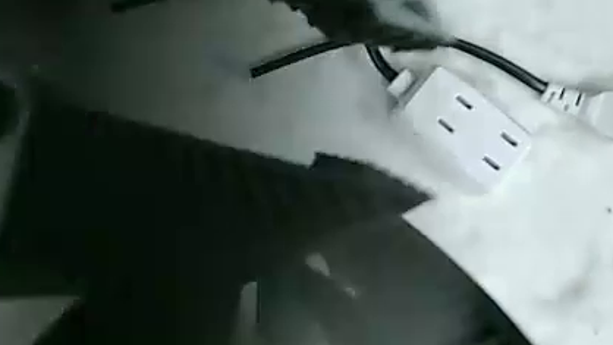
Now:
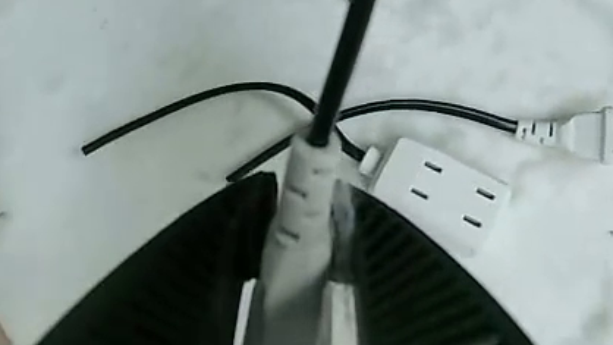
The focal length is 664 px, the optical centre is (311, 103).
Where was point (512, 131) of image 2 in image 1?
[540, 91]
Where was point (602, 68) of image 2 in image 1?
out of view
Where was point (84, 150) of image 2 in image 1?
[113, 7]
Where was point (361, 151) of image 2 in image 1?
[394, 72]
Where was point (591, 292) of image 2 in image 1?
[575, 261]
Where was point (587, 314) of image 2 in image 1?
[566, 280]
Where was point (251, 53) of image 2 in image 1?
out of view
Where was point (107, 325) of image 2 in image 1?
on the gripper
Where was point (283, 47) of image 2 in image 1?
out of view
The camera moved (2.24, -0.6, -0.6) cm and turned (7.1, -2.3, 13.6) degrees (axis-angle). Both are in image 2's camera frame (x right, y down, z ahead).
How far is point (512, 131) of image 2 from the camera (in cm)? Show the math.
In image 1: (540, 91)
Lens distortion: small
Corrected for the turn = (540, 91) rotated by (-7.1, 2.3, -13.6) degrees = (570, 115)
Parallax in x = 570 − 512 = 58 px
Pixels from centre = 570 − 311 = 259 px
Depth = (focal length × move right − pixels from centre × move ahead) / parallax = (664 × 2.24 − 259 × (-0.6)) / 58 = (1487.36 − (-155.4)) / 58 = 1642.76 / 58 = 28.3 cm
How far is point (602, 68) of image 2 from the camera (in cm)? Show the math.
In image 1: out of view, so can't triangulate
Depth ≈ 29.8 cm
